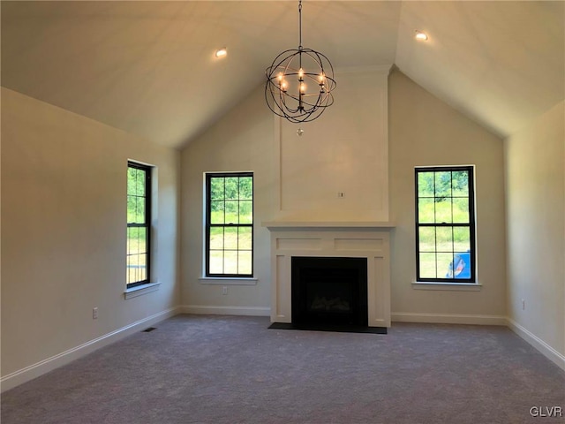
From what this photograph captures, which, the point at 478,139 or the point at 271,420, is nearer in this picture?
the point at 271,420

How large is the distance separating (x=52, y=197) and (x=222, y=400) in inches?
94.1

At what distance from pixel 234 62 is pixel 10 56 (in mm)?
2481

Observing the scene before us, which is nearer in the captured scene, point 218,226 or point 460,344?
point 460,344

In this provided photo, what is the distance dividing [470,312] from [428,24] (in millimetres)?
3662

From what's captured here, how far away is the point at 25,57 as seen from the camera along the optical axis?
3.33 meters

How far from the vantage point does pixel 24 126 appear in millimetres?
3639

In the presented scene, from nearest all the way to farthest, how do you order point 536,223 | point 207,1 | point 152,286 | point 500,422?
point 500,422 < point 207,1 < point 536,223 < point 152,286

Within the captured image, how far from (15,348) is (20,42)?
2420mm

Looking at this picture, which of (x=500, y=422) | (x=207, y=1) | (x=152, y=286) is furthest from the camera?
(x=152, y=286)

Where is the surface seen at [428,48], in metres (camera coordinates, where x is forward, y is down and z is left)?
(4.46, -1.71, -1.53)

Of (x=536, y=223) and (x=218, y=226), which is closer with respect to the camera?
(x=536, y=223)

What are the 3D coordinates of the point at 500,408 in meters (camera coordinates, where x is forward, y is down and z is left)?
(3.07, 1.42, -1.58)

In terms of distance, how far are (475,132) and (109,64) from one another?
14.8 feet

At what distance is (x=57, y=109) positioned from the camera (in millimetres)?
4016

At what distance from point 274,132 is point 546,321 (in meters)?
3.98

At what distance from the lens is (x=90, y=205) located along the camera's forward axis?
4.44m

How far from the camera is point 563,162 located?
3863 millimetres

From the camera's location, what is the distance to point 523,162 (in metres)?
4.90

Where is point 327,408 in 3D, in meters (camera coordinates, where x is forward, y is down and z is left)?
(3.08, 1.42, -0.33)

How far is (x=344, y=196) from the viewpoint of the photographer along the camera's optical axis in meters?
5.72

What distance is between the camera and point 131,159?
5.18 m

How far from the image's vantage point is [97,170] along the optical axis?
180 inches
